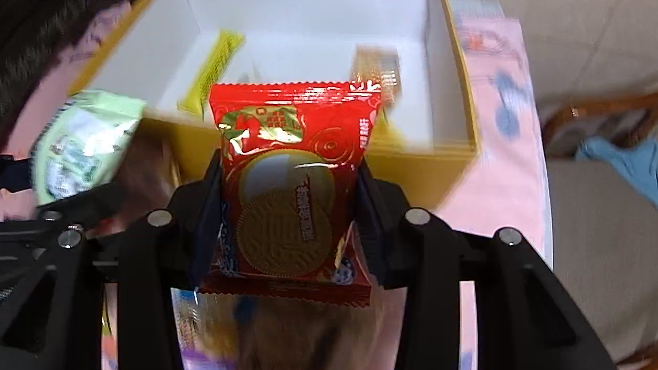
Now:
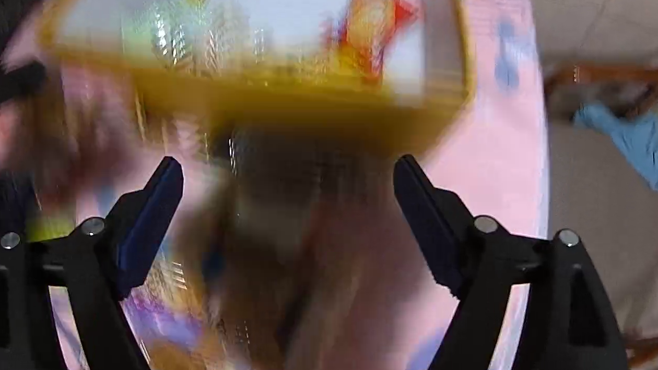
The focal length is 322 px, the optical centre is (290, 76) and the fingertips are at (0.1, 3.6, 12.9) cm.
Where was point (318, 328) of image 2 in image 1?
[346, 364]
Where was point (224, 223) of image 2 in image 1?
[255, 269]
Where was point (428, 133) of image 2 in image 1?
[440, 184]
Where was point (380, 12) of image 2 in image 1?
[390, 78]
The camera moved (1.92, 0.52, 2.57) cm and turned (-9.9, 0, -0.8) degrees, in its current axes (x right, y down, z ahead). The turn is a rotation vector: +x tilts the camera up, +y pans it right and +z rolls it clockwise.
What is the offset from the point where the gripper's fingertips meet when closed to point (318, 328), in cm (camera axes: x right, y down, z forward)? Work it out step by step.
Same point in image 1: (346, 364)
Lens distortion: too large to triangulate
Depth by eye ~ 16.7 cm
Right of the camera ~ 1.9 cm
Down from the camera ~ 17.1 cm
From the fingertips = (right, down, depth) - fingertips = (1.9, 17.1, 16.7) - (0.1, 3.6, 12.9) = (1.8, 13.5, 3.8) cm
If I closed now, would that point be between the fingertips? no
